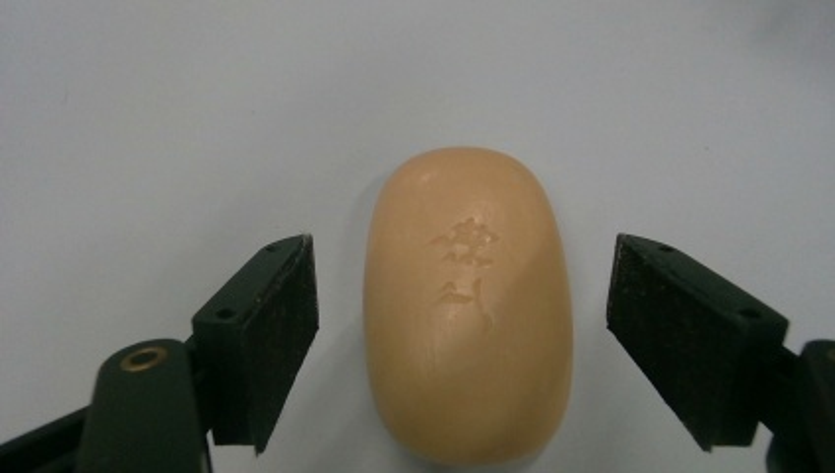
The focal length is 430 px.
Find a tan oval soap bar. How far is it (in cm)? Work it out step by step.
Position in the image: (467, 304)
Endpoints: (365, 306), (570, 306)
Apparent span = 570 - 365 = 205 px
Physical span ≈ 5.6 cm
Depth = focal length · physical span / apparent span = 430 · 5.6 / 205 = 11.7 cm
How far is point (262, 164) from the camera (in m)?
0.159
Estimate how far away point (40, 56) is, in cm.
18.4
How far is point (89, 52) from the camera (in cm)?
18.4
